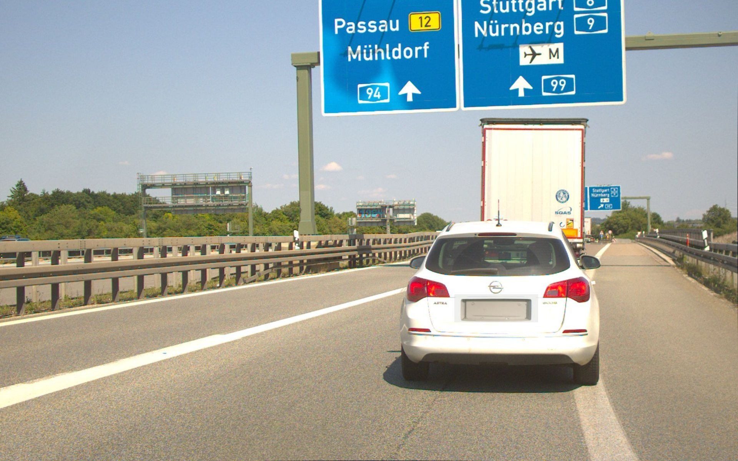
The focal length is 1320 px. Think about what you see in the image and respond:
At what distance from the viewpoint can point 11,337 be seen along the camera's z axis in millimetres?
16581

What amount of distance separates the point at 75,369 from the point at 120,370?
467mm

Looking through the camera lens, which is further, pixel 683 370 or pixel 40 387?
pixel 683 370

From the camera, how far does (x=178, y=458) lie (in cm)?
824

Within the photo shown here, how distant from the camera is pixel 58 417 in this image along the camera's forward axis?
984 centimetres

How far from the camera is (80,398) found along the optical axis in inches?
430

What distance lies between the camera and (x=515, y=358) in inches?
424

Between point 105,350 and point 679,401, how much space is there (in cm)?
677

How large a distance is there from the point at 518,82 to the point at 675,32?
16.9 ft

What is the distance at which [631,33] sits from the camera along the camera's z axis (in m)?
41.9

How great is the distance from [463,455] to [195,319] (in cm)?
1168

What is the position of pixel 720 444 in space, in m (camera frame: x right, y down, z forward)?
(2.42, 1.49, 9.01)

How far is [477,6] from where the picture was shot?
141ft

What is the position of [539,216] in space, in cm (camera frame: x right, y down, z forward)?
(419, -24, 3190)

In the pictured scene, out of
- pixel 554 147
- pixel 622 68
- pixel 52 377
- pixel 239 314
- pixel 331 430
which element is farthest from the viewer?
pixel 622 68

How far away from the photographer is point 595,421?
33.1ft

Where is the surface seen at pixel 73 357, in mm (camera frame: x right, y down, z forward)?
(-3145, 1407, 14153)

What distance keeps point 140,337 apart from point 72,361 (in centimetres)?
294

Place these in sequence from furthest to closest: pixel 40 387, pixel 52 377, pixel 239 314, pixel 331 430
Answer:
pixel 239 314
pixel 52 377
pixel 40 387
pixel 331 430

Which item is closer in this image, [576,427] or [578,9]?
[576,427]

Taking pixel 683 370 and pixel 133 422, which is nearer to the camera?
pixel 133 422

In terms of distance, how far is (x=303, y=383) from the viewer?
12.1 meters

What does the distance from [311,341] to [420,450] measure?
24.8 feet
